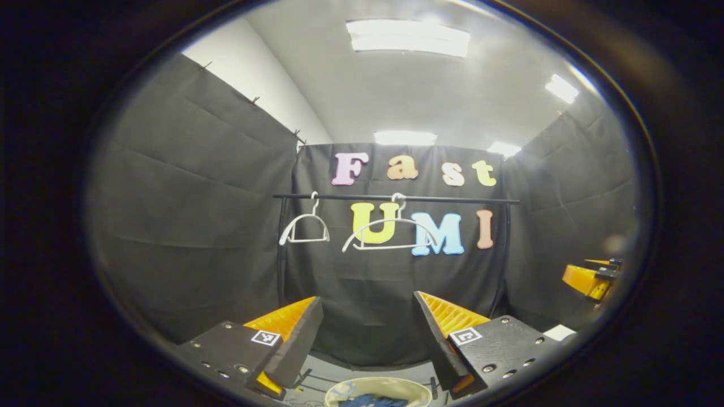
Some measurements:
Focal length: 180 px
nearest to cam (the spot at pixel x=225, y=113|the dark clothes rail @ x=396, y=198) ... The dark clothes rail @ x=396, y=198.
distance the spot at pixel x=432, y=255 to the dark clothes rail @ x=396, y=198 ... 66.8 centimeters.
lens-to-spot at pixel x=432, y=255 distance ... 104.0 centimeters.
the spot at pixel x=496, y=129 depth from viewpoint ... 203.6 centimeters.
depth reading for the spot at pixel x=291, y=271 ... 115.6 centimeters.
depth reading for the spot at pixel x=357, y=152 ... 148.5 centimeters.
